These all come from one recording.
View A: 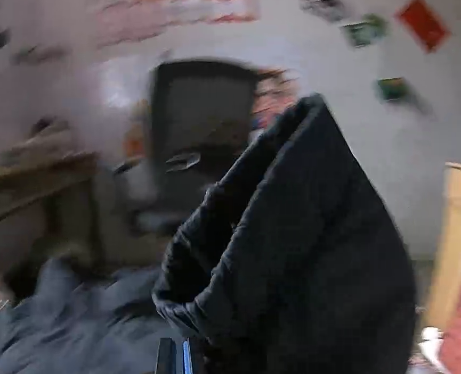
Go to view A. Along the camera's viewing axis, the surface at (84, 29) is 1.75 m out.
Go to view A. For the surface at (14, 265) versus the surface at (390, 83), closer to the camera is the surface at (14, 265).
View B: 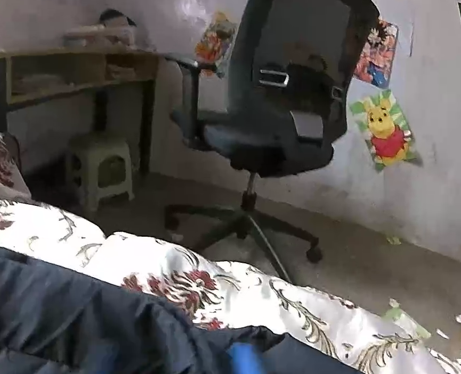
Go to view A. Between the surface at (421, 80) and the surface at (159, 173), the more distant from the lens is the surface at (421, 80).
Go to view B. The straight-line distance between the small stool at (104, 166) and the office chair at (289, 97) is 0.92 m.
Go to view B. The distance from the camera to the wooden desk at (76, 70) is 1.02 m.
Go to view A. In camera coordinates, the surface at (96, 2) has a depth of 1.72 m.
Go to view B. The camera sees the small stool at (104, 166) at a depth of 1.43 m.
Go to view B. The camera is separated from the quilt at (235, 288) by 0.38 m.
